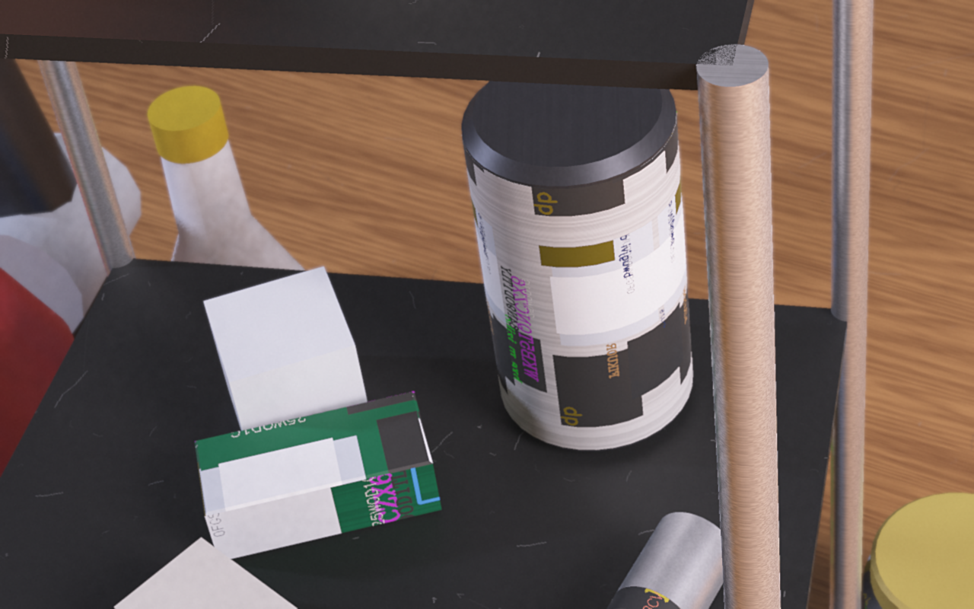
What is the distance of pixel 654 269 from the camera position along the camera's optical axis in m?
0.62

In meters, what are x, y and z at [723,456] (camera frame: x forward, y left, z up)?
(0.414, -0.049, -0.031)

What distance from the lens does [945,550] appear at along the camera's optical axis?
0.84 m

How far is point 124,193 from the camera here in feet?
3.46

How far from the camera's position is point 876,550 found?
0.85 m

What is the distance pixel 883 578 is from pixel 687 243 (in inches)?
14.62

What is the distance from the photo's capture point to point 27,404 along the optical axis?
2.822 feet

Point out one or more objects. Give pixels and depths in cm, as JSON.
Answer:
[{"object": "block", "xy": [285, 349], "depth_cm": 65.9}]

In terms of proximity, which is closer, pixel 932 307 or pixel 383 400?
pixel 383 400

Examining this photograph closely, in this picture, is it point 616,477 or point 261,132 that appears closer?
point 616,477

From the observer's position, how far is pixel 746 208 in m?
0.37

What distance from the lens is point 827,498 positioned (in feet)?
3.33

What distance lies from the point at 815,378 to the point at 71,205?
1.558 ft

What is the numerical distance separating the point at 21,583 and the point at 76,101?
0.17 metres

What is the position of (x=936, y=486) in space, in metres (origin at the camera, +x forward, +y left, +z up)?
(1.013, -0.228, -0.092)

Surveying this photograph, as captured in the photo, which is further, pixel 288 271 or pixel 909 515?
pixel 909 515

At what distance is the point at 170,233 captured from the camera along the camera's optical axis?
1.23 meters

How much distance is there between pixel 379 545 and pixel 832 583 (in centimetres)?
23.4
